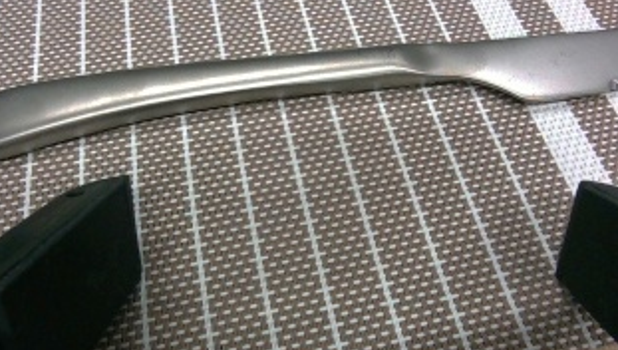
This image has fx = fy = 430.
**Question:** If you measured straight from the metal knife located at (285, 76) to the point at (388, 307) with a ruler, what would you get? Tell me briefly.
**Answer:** Just about 2.4 inches.

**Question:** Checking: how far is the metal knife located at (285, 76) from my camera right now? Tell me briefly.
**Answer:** I'd estimate 4.4 inches.

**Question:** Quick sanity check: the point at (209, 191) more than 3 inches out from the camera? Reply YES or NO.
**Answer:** YES

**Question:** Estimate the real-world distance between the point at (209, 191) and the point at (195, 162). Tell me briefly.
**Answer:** roughly 0.4 inches

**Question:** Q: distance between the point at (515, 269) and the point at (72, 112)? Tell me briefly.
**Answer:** I get 4.4 inches.

